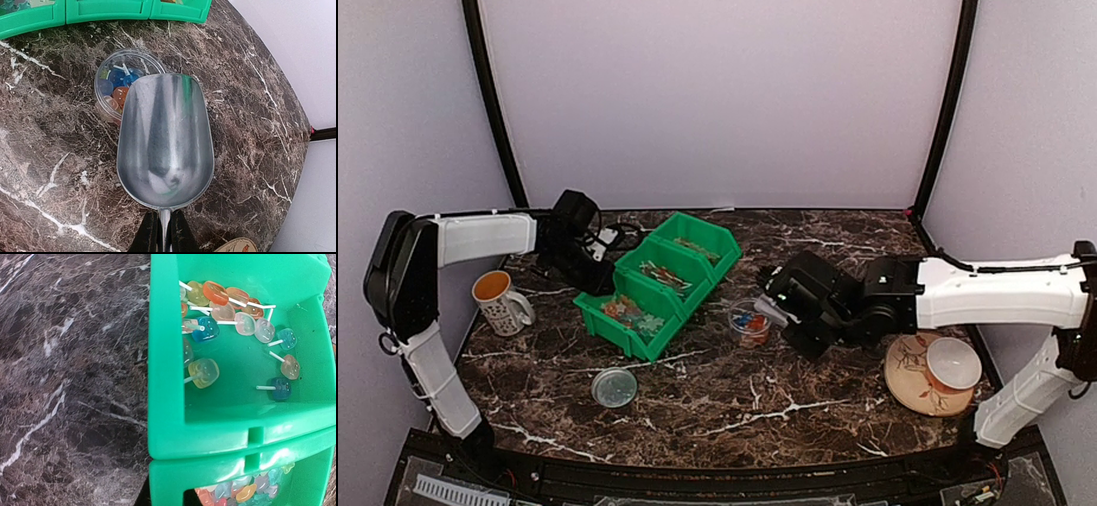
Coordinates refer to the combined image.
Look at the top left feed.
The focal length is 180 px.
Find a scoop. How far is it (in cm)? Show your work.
Location: (165, 141)
Endpoints: (117, 166), (213, 158)
Apparent size = √((213 − 117)² + (166 − 158)²) = 96 px
Actual size ≈ 5.9 cm
Distance from the camera = focal length × actual size / apparent size = 180 × 5.9 / 96 = 11.1 cm
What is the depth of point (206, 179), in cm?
10.2
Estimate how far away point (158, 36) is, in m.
0.278
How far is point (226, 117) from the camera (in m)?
0.310
